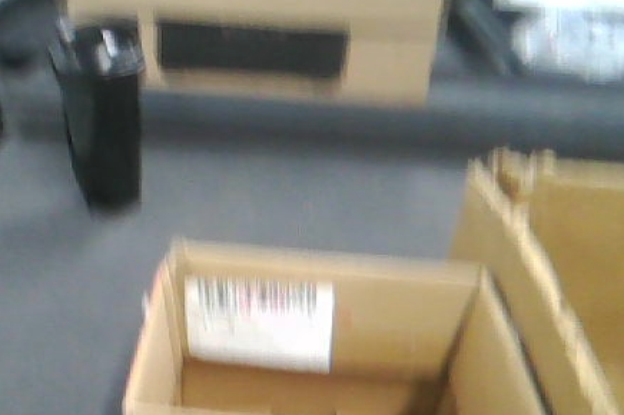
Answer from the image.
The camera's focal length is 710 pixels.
The black cup at pixel 99,65 width in centimetres?
roughly 7.8 cm
What's your best estimate of how long the black cup at pixel 99,65 is in centimetres?
roughly 19.8 cm
Tell me how far it is between the black cup at pixel 99,65 and the plain box at pixel 385,5. I need it in centimetres.
roughly 40.9 cm
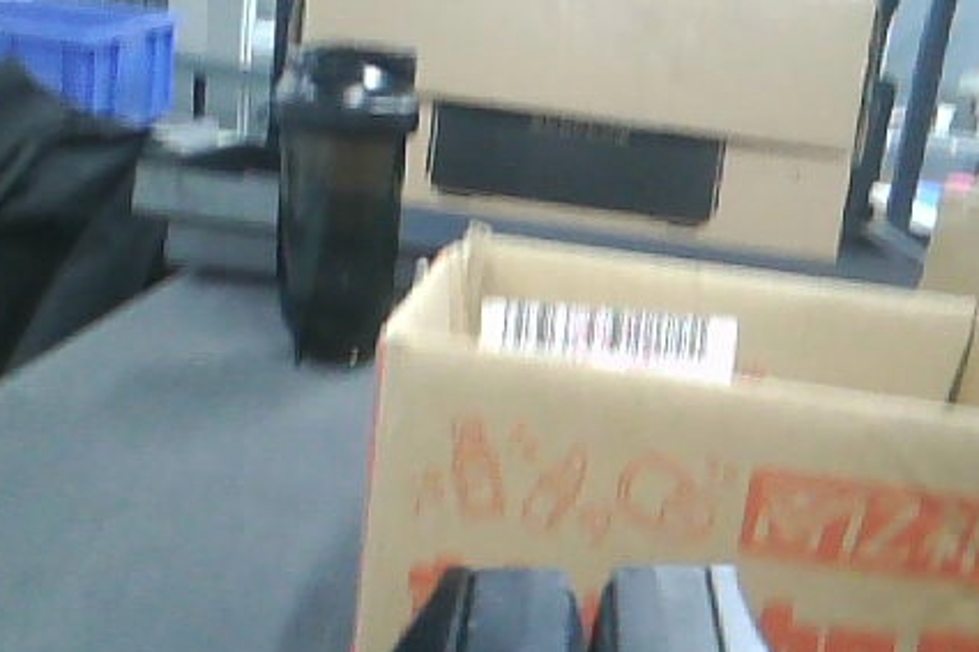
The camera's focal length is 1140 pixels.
Tell me how far it is between the plain box at pixel 749,67 and the cardboard box at pixel 924,494. I need it in centimetres.
roughly 72.3 cm
